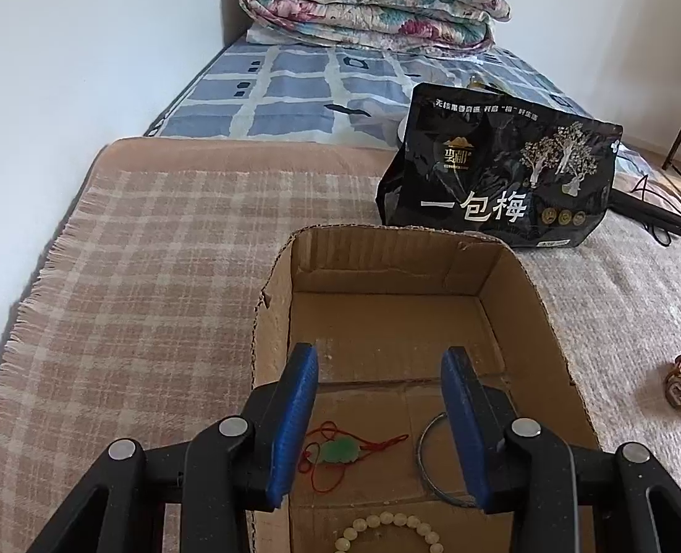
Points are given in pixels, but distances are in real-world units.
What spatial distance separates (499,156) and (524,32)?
1474mm

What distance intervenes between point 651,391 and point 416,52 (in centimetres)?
100.2

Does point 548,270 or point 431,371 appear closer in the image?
point 431,371

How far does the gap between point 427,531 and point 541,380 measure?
0.12 metres

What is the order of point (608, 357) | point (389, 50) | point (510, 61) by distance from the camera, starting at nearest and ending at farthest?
point (608, 357) → point (389, 50) → point (510, 61)

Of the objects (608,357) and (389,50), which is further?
(389,50)

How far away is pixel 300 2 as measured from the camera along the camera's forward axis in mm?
793

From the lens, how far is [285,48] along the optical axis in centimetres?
86.2

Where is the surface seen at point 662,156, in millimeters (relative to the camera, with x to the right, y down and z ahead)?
(1909, -706, 1582)

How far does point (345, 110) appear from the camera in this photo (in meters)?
0.58

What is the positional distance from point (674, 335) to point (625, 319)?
0.08 meters

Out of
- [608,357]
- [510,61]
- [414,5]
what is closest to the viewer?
[608,357]

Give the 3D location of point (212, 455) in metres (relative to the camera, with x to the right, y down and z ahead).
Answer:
(-0.028, 0.038, 0.071)

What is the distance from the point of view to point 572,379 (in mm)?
189

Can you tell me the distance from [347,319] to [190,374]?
0.396 feet

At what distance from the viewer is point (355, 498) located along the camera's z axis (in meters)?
0.19

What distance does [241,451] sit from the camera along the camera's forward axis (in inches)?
2.95

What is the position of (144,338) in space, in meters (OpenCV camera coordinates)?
(-0.147, 0.047, 0.255)

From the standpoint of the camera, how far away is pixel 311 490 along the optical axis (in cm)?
19.6

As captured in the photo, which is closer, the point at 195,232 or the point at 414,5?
the point at 195,232

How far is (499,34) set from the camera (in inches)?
49.64

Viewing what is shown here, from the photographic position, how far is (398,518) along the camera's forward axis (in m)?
0.18

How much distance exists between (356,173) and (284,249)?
21.1 centimetres
